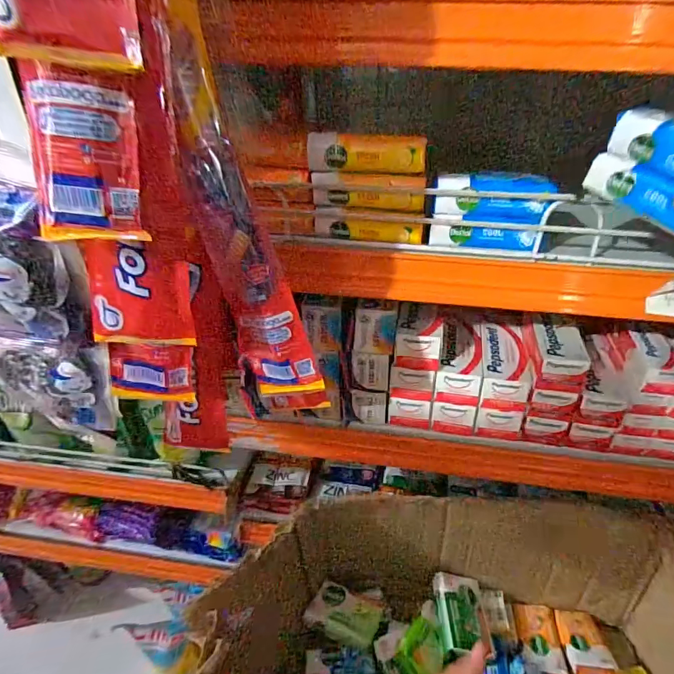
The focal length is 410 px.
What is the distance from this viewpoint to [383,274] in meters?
0.325

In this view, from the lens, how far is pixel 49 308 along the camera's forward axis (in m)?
0.230

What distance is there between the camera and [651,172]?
0.236 meters

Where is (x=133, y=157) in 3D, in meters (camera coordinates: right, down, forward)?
(-0.080, -0.072, 0.179)

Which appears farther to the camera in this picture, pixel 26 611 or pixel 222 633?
pixel 26 611

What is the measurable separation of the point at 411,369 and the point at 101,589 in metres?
0.988

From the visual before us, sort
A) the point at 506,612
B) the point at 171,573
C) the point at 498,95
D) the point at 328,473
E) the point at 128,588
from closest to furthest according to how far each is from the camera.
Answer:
the point at 498,95, the point at 506,612, the point at 328,473, the point at 171,573, the point at 128,588

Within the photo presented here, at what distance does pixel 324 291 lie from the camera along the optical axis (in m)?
0.317

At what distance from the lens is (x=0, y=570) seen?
0.844m

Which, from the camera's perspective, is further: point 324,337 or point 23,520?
point 23,520

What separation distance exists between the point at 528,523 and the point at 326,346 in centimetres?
34.7

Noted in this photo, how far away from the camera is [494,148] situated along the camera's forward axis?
287 mm

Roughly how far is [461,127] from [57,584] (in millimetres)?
1142

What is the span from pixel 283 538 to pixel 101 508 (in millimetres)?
401

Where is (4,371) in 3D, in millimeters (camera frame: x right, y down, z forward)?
(-203, 22, 275)

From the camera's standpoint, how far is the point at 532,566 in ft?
1.573

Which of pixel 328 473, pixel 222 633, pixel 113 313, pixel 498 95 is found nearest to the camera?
pixel 113 313

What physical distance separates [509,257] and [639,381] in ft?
0.572

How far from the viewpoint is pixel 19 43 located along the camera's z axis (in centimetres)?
15.0

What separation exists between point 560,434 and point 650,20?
323mm

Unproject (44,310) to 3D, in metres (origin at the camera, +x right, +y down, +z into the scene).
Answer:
(-0.149, -0.013, 0.229)

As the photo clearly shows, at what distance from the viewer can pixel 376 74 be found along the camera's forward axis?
0.906 feet

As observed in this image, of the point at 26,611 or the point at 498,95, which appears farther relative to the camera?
the point at 26,611
